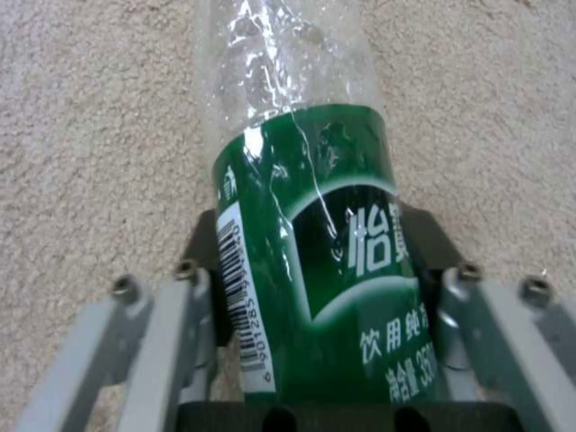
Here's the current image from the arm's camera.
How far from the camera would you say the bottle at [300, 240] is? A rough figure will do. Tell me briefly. Looks like 3 inches.
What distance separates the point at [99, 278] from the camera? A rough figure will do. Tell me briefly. Close to 6 inches.
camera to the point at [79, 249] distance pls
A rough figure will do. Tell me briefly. It's 6 inches away.
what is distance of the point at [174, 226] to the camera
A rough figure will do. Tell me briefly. Depth: 6 inches.
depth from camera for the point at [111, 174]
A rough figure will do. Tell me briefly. It's 7 inches away.
